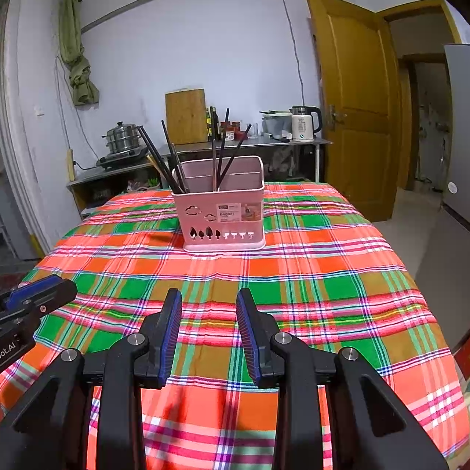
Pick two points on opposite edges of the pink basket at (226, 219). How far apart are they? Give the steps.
Real size ≈ 14.0 cm
Edges: (176, 206), (262, 202)
Size in pixels = √((262 - 176)² + (206 - 202)²) = 86 px
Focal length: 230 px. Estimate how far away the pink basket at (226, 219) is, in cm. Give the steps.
Depth = focal length · real size / size in pixels = 230 · 14.0 / 86 = 37.4 cm
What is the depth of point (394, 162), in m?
1.373
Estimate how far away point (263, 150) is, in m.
1.623
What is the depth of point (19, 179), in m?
1.023
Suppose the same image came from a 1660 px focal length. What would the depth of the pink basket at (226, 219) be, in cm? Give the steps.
Depth = focal length · real size / size in pixels = 1660 · 14.0 / 86 = 270.2 cm
